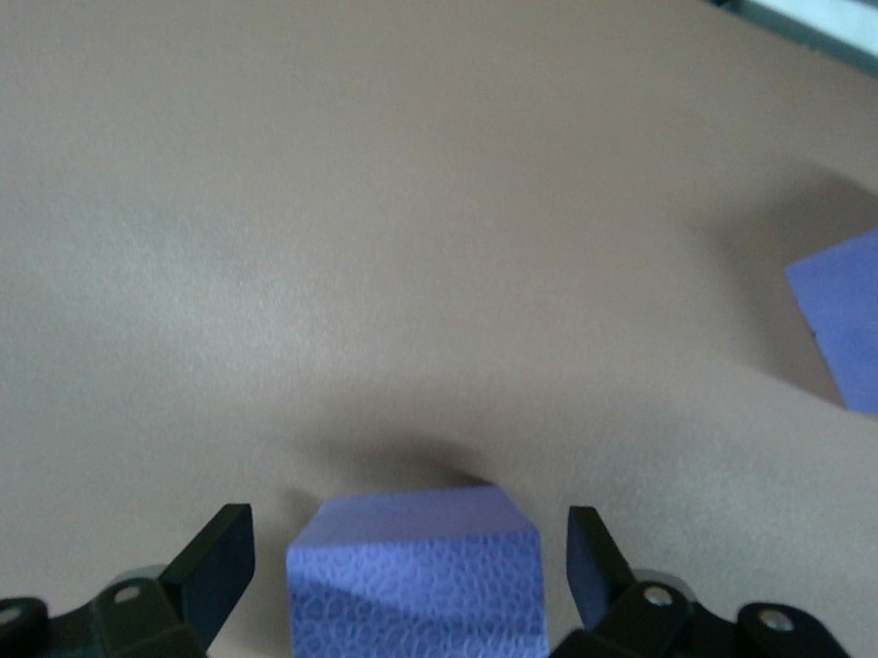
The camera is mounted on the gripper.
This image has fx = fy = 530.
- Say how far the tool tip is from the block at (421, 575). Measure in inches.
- Approx. 1.6 in
